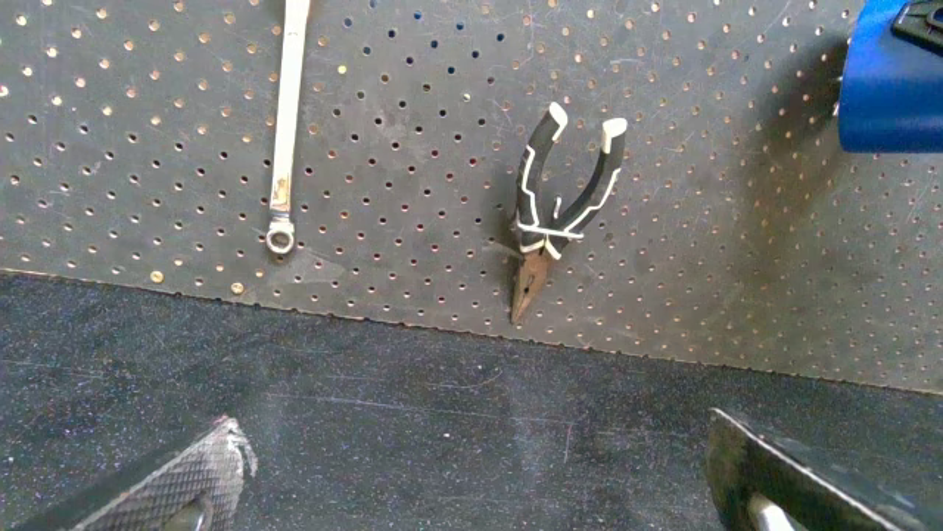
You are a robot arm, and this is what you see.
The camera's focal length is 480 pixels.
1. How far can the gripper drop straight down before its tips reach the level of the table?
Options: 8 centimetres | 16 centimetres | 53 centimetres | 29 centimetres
16 centimetres
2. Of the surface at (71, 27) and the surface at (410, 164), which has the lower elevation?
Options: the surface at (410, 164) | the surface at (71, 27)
the surface at (410, 164)
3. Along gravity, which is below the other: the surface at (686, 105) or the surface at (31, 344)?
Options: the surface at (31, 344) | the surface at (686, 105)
the surface at (31, 344)
